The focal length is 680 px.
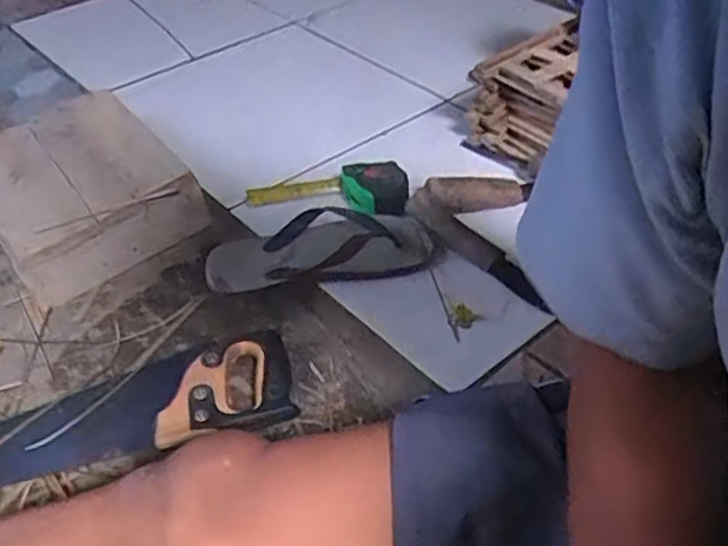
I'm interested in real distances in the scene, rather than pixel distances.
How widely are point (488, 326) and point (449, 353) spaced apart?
0.053m

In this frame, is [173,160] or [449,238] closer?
[449,238]

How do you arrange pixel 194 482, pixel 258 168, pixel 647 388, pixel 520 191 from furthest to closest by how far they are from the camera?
pixel 258 168 > pixel 520 191 > pixel 194 482 > pixel 647 388

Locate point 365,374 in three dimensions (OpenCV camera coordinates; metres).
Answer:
(0.002, 0.107, 0.719)

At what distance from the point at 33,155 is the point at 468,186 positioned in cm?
57.2

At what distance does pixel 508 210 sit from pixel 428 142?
20.5cm

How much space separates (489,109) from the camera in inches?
35.41

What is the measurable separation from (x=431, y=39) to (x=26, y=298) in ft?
3.236

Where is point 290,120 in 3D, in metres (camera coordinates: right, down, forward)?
(-0.131, -0.271, 1.213)

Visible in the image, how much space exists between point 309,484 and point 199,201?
493 mm

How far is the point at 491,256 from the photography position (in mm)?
761

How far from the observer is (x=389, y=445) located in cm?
48.4

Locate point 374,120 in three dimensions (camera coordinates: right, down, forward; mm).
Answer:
(20, -308, 1384)

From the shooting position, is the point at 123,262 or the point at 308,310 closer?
the point at 308,310

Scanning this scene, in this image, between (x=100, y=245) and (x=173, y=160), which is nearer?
(x=100, y=245)

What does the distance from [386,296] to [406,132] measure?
32.0cm

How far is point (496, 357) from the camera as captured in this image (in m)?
0.680

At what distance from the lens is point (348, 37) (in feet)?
4.270

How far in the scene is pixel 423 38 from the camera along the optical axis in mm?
1426

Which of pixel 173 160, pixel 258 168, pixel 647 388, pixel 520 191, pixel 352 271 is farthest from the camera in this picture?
pixel 258 168

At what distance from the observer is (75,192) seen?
82.6cm

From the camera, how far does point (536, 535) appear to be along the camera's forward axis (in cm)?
43.8

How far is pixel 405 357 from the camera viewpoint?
0.694 m
